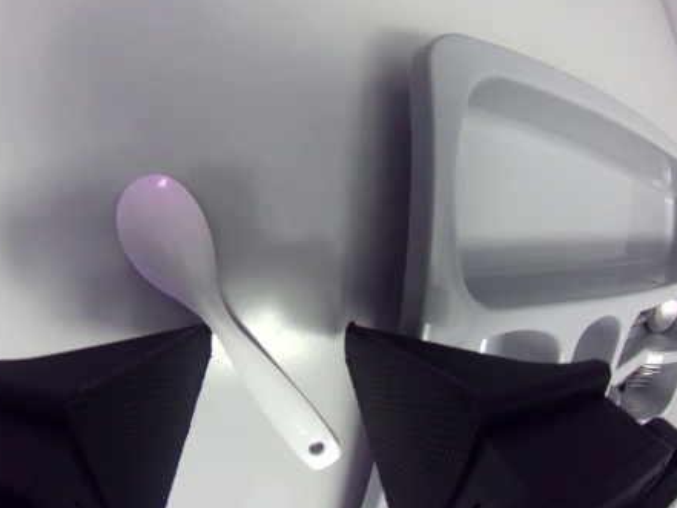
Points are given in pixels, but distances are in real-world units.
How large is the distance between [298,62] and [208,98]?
0.033m

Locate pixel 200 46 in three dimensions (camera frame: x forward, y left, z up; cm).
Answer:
(9.2, 4.2, 6.8)

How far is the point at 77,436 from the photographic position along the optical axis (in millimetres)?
39

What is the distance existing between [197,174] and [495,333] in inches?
4.17

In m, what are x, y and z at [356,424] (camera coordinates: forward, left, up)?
(0.134, -0.010, -0.071)

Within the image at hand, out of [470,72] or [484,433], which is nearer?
[484,433]

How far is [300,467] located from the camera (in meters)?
0.131

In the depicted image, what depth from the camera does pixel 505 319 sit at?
0.333 ft

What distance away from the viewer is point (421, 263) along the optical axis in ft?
0.310

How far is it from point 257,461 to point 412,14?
0.191 metres

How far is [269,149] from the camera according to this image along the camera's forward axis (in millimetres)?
106

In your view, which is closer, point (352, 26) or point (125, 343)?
point (125, 343)

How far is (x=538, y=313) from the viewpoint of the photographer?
10.5 cm

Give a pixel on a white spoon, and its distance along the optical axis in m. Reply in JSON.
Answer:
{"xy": [197, 283], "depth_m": 0.104}

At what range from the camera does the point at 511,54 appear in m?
0.089

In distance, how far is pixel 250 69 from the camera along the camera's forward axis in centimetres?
9.9

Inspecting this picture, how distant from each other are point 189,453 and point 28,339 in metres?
0.078

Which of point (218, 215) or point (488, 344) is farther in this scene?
point (488, 344)
